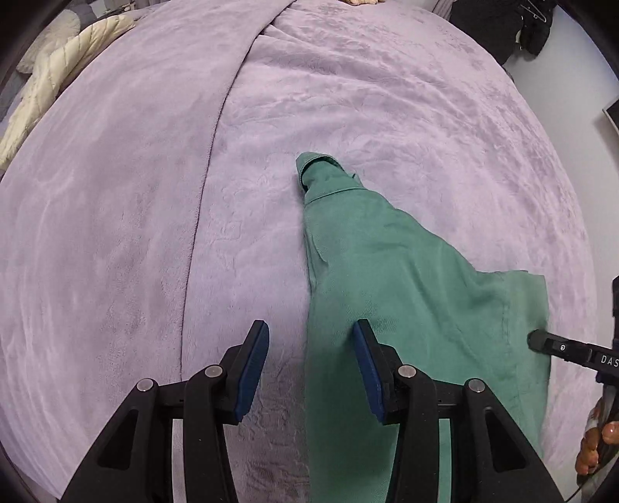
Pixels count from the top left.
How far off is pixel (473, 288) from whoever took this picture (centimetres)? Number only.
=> 16.6
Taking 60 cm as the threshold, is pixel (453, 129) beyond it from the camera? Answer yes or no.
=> No
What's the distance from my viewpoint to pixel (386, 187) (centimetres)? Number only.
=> 22.4
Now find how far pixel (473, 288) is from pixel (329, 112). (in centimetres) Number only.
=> 24.2
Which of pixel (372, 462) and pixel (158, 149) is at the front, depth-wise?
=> pixel (372, 462)
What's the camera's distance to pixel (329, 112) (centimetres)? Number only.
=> 24.1
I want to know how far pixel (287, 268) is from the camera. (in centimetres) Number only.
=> 19.5
